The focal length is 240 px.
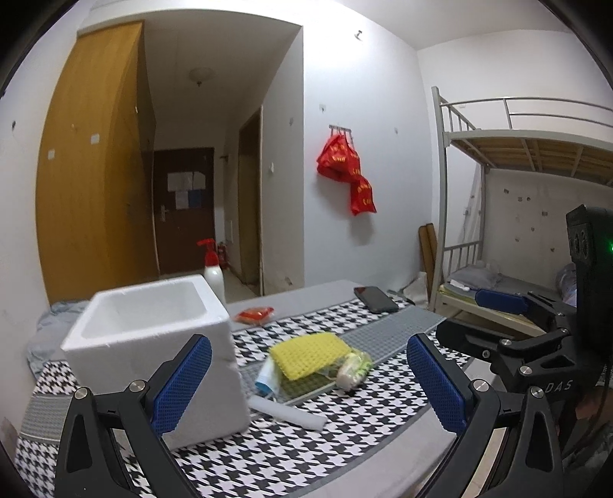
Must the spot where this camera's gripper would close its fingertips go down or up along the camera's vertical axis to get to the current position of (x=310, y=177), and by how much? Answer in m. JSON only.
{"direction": "up", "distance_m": 0.619}

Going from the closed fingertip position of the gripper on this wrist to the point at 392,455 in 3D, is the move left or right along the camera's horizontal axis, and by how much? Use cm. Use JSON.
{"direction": "right", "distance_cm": 9.5}

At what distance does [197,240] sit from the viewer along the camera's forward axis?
3581 millimetres

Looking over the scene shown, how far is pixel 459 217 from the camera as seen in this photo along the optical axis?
201.5 cm

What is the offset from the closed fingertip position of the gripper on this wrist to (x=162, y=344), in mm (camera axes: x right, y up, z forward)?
(-124, -32, 35)

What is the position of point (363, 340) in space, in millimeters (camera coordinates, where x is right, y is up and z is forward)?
(110, -146, 444)

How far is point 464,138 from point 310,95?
1.05 meters

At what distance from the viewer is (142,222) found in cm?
220.3

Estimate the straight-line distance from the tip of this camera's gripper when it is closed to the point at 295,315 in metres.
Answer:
0.43

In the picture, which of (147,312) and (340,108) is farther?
(340,108)

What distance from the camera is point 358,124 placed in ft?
5.15

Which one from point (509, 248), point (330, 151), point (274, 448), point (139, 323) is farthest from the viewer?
point (509, 248)

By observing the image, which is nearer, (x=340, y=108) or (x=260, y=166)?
(x=340, y=108)

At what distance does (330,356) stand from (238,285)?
2.87 m

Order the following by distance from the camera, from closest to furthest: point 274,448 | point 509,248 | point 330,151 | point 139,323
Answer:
point 274,448 < point 139,323 < point 330,151 < point 509,248

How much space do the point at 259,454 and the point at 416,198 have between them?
238.7 cm

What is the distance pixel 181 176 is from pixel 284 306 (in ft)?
11.84

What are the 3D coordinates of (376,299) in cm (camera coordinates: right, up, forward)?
(18.1, -8.8, 60.7)

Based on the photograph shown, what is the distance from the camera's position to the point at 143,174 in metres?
2.16

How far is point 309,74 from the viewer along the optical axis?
4.163 feet

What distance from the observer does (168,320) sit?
0.31m

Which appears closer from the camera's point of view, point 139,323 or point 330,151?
point 139,323

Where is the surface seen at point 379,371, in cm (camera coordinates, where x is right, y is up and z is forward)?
(11.7, -17.2, 34.9)

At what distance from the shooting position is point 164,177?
3.05 m

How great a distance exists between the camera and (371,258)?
1919 millimetres

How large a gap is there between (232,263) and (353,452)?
3.49 metres

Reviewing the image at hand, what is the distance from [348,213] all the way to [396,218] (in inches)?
22.89
